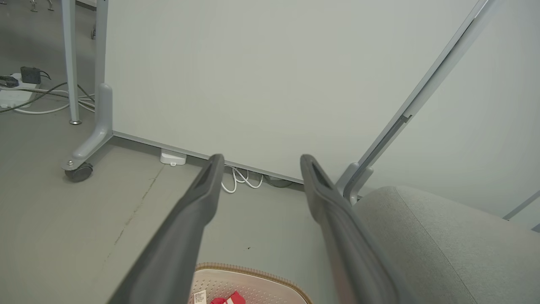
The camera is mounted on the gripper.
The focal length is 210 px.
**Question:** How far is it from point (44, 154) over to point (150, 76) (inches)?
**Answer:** Looks like 16.8 inches.

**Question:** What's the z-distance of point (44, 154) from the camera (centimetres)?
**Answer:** 61.7 centimetres.

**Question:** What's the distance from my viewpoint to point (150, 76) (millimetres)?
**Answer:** Looks like 622 millimetres.

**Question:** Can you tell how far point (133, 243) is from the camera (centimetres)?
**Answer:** 51.9 centimetres from the camera.

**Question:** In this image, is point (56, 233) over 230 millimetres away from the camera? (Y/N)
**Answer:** Y

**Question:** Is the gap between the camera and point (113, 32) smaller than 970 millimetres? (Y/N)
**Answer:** Y

